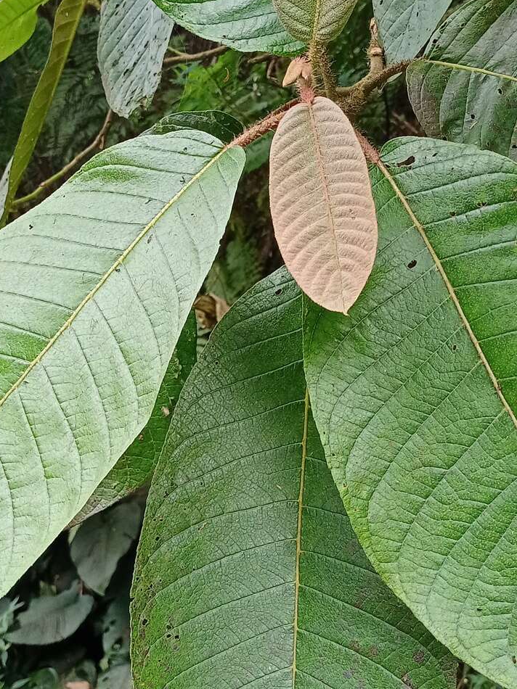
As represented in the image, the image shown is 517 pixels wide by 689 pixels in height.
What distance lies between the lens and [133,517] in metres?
2.75

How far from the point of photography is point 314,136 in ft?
1.54

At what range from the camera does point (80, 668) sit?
2811 mm

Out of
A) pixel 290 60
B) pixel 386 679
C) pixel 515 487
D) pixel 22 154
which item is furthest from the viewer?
pixel 22 154

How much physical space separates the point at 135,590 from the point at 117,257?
0.20 m

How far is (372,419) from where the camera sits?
16.9 inches

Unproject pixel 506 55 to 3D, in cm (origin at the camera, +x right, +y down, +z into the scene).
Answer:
(14, -17, 53)

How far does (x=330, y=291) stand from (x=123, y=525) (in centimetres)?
245

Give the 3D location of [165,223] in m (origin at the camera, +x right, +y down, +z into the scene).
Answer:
(-0.05, -0.06, 0.46)

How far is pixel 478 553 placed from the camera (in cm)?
40

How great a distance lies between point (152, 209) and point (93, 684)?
2.56 meters

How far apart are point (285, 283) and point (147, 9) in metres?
0.38

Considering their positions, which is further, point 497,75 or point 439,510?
point 497,75

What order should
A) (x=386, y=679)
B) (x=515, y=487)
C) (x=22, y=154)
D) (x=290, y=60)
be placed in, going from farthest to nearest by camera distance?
(x=22, y=154) > (x=290, y=60) > (x=386, y=679) > (x=515, y=487)

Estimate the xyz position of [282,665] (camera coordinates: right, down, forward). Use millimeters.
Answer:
(13, 175, 497)

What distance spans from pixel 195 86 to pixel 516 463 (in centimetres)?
106

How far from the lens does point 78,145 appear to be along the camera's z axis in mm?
2446

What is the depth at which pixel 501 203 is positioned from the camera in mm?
449

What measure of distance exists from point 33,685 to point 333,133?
2.68 m

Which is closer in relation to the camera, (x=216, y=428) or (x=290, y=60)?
(x=216, y=428)

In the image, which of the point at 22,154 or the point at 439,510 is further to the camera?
the point at 22,154

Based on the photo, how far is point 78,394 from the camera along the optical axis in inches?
16.6

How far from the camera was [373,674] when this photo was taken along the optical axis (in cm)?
49
